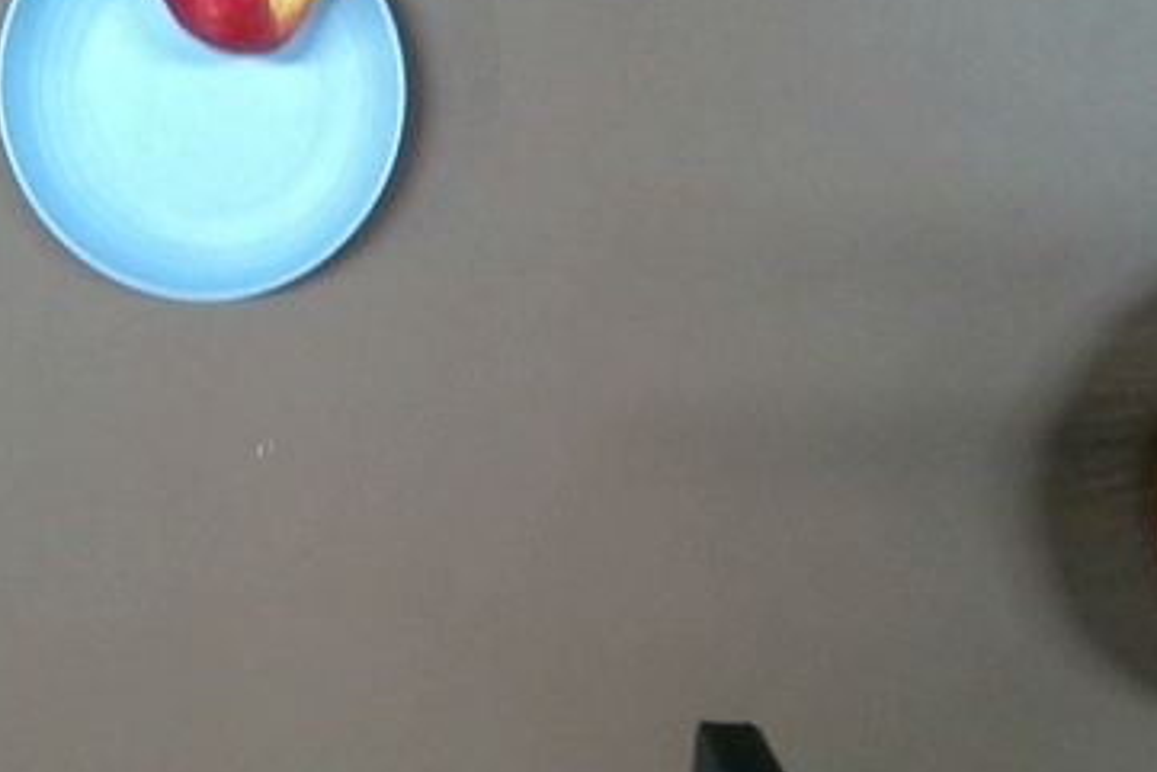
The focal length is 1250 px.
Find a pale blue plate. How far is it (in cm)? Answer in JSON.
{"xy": [200, 174], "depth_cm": 61.6}
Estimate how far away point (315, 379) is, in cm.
63.5
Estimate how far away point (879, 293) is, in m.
0.603
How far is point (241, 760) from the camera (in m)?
0.675
